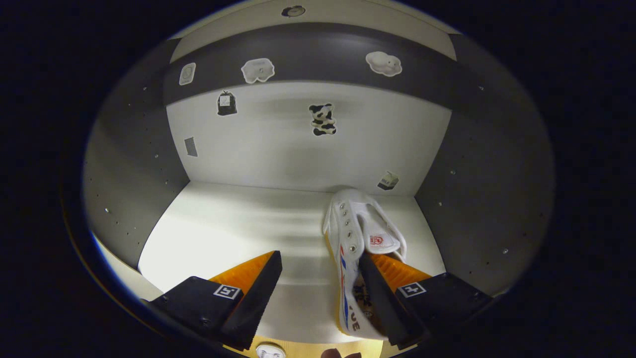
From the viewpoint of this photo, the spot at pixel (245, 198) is 27.0 centimeters away.
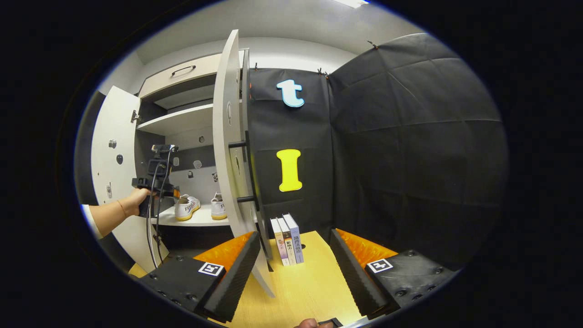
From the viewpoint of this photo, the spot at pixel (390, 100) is 54.6 centimeters away.
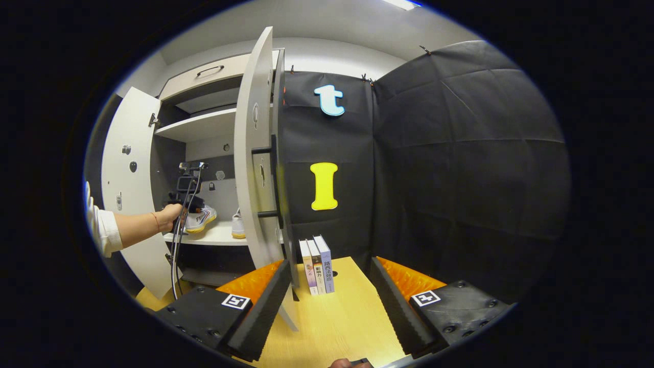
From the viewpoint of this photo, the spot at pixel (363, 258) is 117.9 centimeters away.
